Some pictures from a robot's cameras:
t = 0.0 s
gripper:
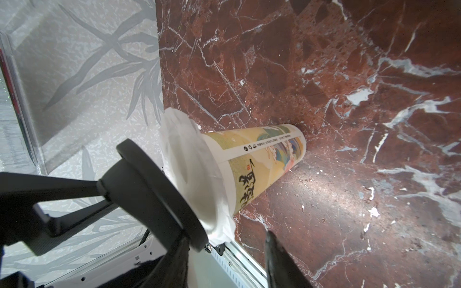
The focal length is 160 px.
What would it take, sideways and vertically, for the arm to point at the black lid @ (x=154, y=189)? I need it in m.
0.038m left and 0.029m up
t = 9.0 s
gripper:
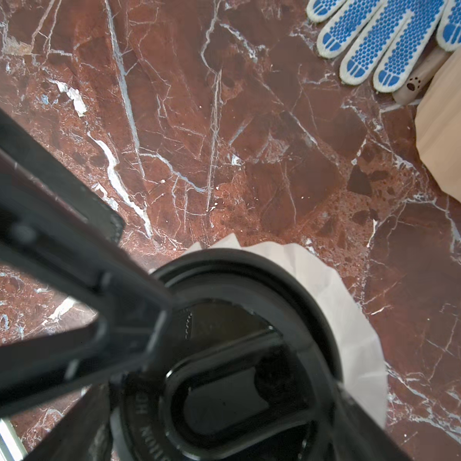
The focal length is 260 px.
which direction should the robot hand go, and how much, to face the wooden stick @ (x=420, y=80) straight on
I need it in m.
0.203m right and 0.099m up
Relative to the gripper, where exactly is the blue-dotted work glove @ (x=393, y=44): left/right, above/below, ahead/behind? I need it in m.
0.180m right, 0.129m up and 0.254m forward
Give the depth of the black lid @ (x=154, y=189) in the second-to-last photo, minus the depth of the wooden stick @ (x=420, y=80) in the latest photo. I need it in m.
-0.171m
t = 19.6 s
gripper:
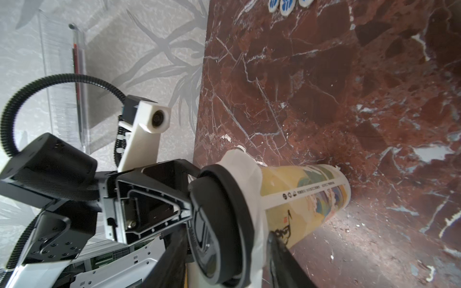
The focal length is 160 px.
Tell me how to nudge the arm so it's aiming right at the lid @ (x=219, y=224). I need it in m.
0.004m left and 0.002m up
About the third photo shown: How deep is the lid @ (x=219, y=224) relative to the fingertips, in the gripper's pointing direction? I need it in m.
0.006m
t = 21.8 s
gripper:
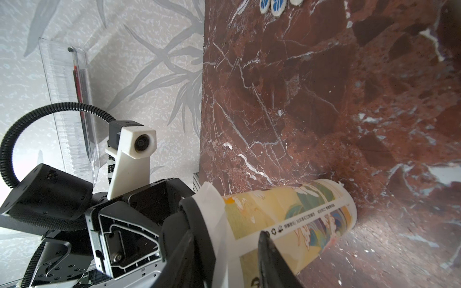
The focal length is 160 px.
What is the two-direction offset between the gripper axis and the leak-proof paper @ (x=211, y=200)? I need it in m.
0.010m left and 0.005m up
